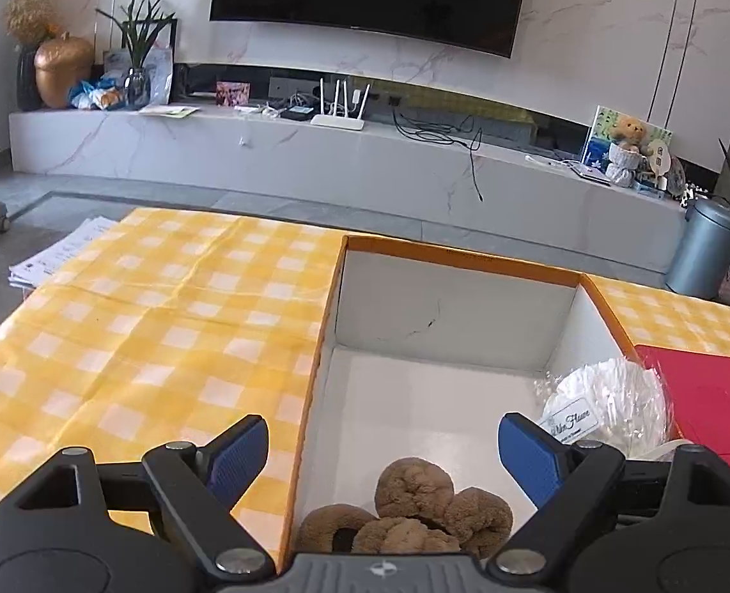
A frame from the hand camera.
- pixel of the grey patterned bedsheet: Grey patterned bedsheet not visible.
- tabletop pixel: (137,329)
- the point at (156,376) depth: 0.35 metres.
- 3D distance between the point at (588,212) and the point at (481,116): 0.54 metres.
